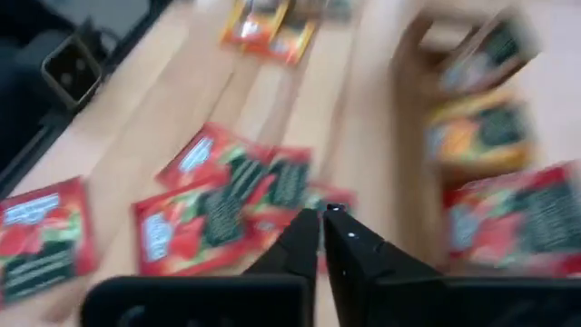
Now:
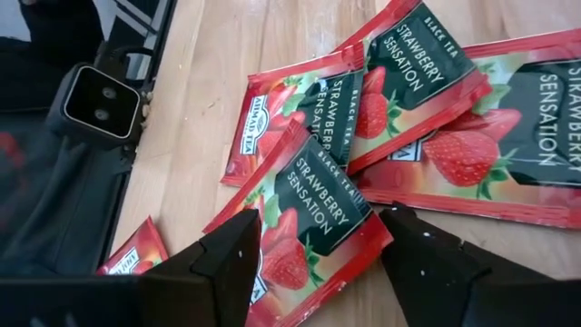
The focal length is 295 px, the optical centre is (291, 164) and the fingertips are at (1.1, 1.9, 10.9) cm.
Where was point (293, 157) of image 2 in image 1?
[213, 189]
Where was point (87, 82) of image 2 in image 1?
[69, 50]
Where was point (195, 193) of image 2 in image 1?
[126, 176]
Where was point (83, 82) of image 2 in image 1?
[66, 49]
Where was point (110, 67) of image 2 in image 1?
[89, 41]
